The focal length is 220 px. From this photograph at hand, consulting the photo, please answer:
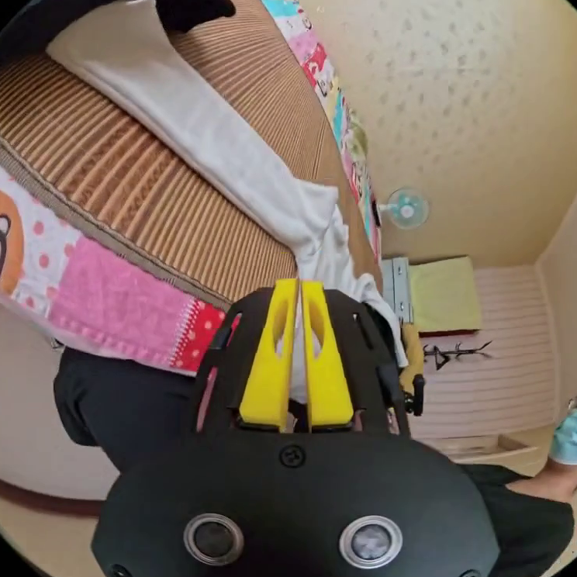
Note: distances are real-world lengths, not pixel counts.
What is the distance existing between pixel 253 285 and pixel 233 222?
4.48 inches

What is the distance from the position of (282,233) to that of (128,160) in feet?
1.00

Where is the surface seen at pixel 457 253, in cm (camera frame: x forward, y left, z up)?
(263.8, -253.6, 53.3)

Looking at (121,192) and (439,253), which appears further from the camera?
(439,253)

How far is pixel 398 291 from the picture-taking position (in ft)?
9.42

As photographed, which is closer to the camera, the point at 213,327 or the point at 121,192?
the point at 121,192

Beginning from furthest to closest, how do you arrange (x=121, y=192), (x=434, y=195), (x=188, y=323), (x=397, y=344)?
(x=434, y=195) → (x=397, y=344) → (x=188, y=323) → (x=121, y=192)

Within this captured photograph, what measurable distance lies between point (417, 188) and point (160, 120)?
8.339 feet

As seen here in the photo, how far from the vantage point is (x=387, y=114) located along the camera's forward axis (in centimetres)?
141.0

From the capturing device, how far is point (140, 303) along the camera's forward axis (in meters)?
0.22

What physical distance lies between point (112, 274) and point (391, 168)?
7.951 ft

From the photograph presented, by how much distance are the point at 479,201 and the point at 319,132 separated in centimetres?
235.5

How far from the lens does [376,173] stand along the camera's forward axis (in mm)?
1981

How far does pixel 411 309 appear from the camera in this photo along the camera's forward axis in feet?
8.92

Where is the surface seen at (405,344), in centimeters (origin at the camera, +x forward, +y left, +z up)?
(121.5, -72.5, -35.4)

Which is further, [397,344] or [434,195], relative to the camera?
[434,195]

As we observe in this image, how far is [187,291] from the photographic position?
271mm

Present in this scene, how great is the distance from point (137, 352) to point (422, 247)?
3.34 m

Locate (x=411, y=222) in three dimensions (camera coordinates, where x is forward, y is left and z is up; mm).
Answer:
(2011, -1289, 704)

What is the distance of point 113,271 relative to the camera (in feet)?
0.63

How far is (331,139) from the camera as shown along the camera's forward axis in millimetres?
951

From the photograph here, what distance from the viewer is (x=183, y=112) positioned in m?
0.24

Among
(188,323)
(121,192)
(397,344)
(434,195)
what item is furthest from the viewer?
(434,195)
